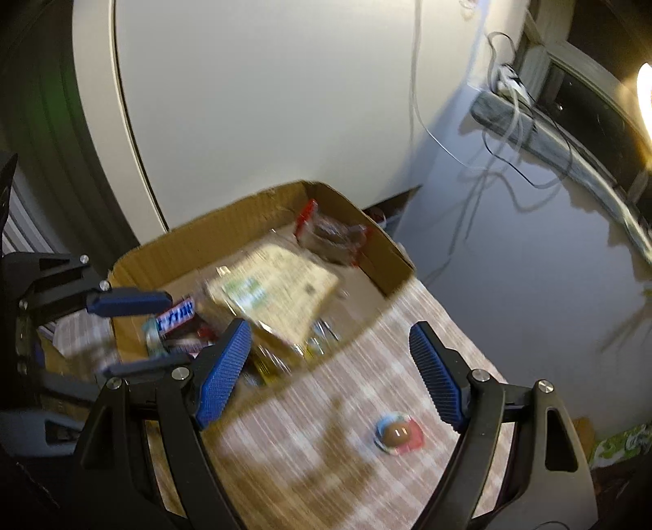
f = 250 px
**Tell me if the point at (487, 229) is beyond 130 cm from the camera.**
No.

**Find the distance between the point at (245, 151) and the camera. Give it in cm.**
27.8 cm.

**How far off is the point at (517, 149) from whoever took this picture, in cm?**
39.2 cm.

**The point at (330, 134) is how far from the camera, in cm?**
34.2 cm.

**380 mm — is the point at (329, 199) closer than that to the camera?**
Yes.

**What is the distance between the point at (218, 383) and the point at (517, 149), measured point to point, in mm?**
617 mm.

